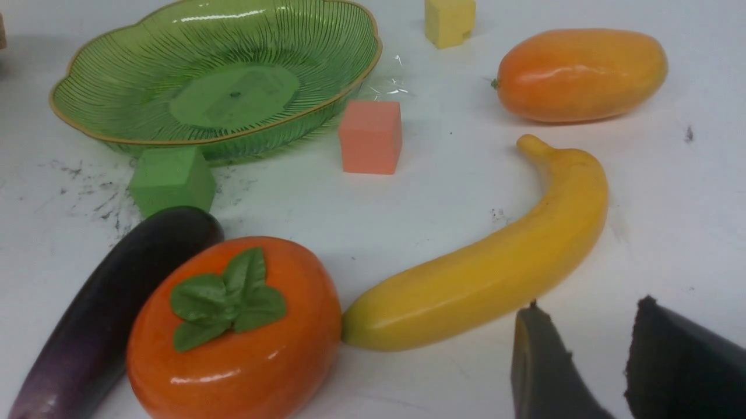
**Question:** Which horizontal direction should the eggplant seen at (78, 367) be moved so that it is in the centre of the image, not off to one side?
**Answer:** right

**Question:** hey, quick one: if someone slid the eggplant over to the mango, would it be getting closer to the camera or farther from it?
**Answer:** farther

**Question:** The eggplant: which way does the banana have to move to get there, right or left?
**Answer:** left

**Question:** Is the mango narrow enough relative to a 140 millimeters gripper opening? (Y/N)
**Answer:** Y

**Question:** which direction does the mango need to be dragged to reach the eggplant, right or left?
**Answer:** left

